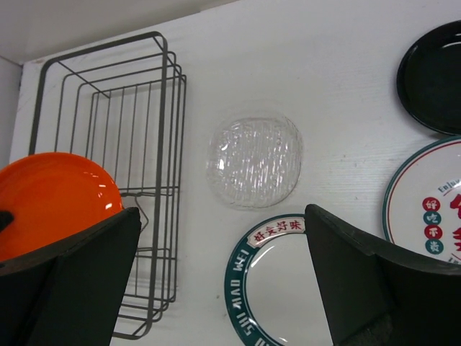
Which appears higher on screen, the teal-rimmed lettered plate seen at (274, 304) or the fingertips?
In the frame, the fingertips appear higher than the teal-rimmed lettered plate seen at (274, 304).
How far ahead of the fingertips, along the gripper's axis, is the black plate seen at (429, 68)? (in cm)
Estimated 25.3cm.
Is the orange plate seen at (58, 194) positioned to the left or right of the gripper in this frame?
The orange plate seen at (58, 194)? left.
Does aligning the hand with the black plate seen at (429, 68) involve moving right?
Yes
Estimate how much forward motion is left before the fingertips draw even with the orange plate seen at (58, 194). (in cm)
That'd be 11.8cm.
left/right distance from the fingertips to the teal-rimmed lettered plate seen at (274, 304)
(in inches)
2.5in to the right.
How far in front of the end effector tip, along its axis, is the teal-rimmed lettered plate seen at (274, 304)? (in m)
About 0.030m.
